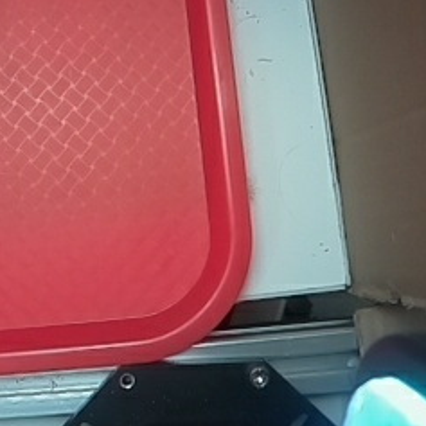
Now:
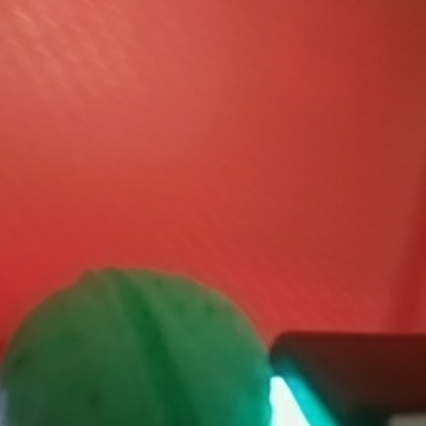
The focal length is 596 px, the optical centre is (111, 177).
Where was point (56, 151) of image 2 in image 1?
out of view
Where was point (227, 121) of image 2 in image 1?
out of view
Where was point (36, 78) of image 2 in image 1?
out of view
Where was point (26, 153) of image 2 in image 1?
out of view
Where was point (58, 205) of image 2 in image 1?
out of view
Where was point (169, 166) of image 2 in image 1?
out of view
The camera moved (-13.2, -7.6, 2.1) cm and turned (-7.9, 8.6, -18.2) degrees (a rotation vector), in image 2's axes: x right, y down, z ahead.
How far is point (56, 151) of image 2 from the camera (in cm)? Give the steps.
In image 1: out of view, so can't triangulate
Depth ≈ 24.5 cm
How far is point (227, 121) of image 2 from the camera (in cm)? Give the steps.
In image 1: out of view, so can't triangulate
Depth ≈ 25.4 cm
